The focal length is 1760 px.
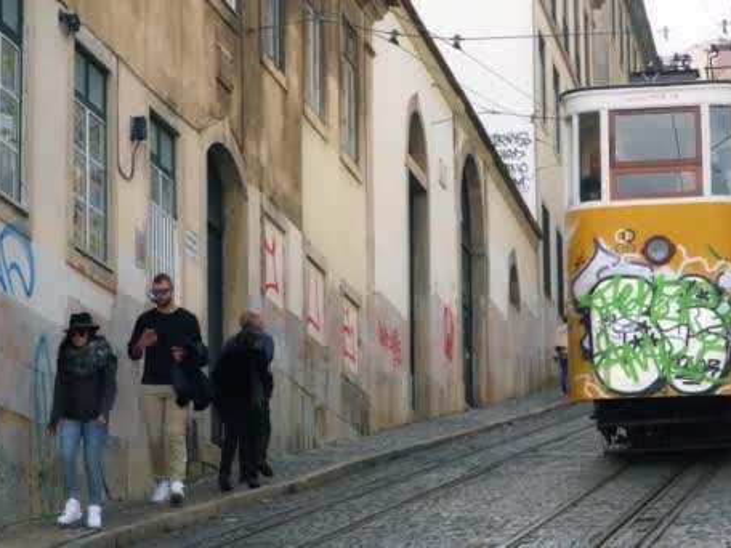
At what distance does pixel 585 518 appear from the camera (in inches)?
509

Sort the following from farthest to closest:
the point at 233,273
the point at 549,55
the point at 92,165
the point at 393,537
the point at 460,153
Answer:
the point at 549,55 > the point at 460,153 > the point at 233,273 > the point at 92,165 > the point at 393,537

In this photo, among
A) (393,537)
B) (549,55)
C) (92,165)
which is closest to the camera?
(393,537)

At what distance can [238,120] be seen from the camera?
59.7 feet

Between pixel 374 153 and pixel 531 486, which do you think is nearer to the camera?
pixel 531 486

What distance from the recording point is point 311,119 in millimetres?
21314

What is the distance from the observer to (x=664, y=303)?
17.6 meters

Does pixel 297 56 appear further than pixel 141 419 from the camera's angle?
Yes

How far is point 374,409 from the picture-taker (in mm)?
23877

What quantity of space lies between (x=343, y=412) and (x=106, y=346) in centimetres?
1001

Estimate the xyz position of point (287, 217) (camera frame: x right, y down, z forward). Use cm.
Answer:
(-89, -65, 2007)

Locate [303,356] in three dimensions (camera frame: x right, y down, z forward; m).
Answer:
(-0.71, 0.95, 20.35)

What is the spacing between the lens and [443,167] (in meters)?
30.1

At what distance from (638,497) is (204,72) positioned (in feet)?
19.7

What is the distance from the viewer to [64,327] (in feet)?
43.5

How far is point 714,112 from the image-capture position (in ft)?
59.7

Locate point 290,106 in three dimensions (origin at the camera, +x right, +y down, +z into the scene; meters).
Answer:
(-0.86, -1.93, 20.33)

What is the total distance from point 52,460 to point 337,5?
38.2ft

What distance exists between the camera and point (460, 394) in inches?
1221

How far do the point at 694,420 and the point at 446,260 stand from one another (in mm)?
12777

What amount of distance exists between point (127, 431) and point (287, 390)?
507 cm

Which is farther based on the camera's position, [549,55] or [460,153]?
[549,55]

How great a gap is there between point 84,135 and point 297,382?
648 cm
